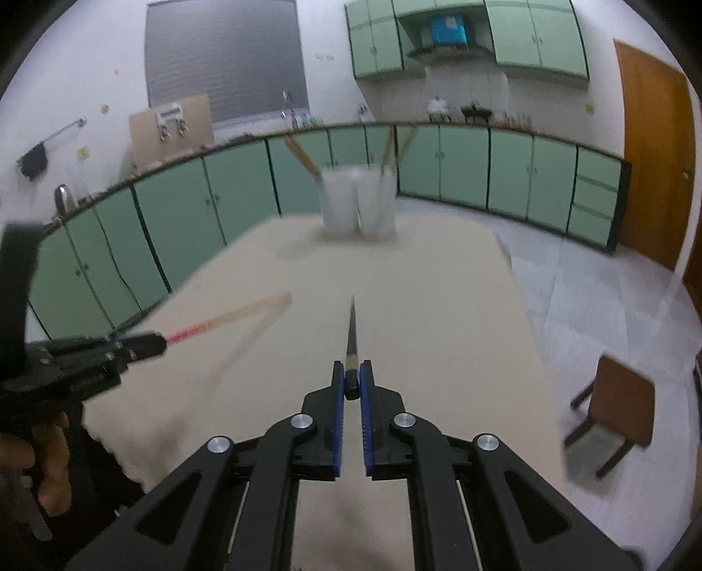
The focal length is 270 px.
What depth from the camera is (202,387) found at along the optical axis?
0.251 metres

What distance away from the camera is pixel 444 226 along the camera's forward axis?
0.537 metres

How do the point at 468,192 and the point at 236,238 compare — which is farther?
the point at 468,192

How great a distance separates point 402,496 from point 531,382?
0.164 m

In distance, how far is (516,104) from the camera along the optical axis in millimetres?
1652

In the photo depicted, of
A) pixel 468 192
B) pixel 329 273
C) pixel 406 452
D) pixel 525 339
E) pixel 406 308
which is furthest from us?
pixel 468 192

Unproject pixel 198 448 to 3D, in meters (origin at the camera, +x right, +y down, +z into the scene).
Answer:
(-0.141, 0.138, 0.191)

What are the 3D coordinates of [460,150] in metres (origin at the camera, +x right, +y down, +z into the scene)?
(0.922, -1.254, 1.900)

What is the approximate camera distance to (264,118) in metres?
1.819

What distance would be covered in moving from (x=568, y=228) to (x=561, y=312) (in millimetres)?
1100

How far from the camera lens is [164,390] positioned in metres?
0.246

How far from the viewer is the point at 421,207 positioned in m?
2.257

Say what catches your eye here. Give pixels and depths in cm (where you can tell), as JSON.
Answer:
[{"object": "black chopstick", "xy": [352, 333]}, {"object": "wooden stool", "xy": [614, 403]}, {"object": "red chopstick", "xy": [228, 316], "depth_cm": 35.2}]

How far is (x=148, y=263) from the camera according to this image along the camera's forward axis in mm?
1191

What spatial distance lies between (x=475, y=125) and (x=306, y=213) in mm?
1549

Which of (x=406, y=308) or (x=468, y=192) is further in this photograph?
(x=468, y=192)

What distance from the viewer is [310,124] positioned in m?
2.117

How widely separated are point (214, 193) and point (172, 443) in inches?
60.05
